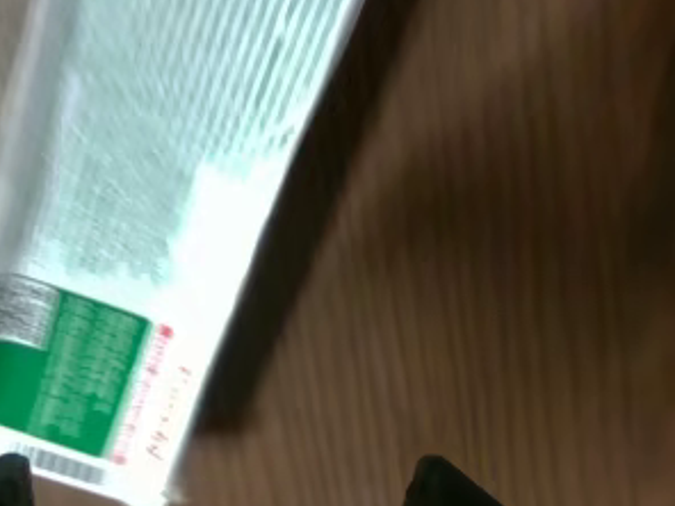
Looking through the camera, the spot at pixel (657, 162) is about 6 inches away.
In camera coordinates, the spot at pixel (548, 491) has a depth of 7 inches.
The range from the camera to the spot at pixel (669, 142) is 6 inches.
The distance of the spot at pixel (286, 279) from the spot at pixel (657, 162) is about 3 inches.
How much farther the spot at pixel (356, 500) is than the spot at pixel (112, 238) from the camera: 2 inches.
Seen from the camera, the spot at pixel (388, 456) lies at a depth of 7 inches.
